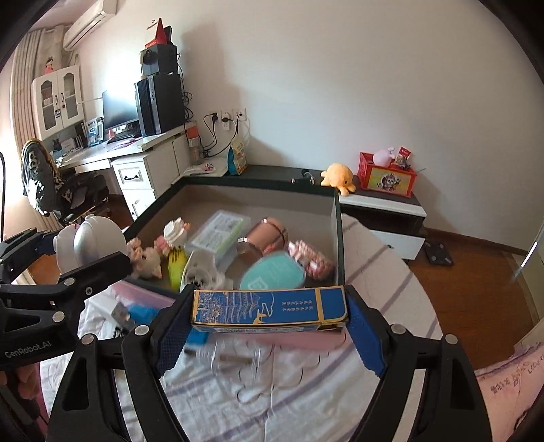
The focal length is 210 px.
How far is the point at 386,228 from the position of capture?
1.004m

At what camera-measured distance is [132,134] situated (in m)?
1.127

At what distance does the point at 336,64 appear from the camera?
0.851 metres

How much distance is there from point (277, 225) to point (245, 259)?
0.057 meters

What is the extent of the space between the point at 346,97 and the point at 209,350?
130.0 cm

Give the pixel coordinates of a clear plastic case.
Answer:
(221, 231)

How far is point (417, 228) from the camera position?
963mm

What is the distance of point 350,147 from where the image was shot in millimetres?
1145

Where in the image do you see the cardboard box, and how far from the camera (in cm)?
(337,238), 23.7 cm

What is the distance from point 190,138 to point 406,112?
1.364 metres

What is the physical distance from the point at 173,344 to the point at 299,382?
0.140 meters

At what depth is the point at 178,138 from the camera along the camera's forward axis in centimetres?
110.5

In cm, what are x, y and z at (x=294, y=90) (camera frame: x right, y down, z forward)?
(15.5, -82.8, 101.0)

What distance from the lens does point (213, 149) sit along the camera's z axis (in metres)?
1.315

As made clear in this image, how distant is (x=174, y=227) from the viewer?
25.7cm

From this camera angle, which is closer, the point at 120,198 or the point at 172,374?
the point at 172,374

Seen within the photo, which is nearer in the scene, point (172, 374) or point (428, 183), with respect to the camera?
point (172, 374)

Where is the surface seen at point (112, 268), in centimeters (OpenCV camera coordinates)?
(-9.5, 2.1, 10.1)

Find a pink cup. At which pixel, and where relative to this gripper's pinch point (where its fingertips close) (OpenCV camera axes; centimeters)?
(262, 240), offset (-0.8, -2.8, 11.3)

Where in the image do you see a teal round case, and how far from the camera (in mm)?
[272,275], 209 mm

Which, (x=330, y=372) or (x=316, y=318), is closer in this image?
(x=316, y=318)
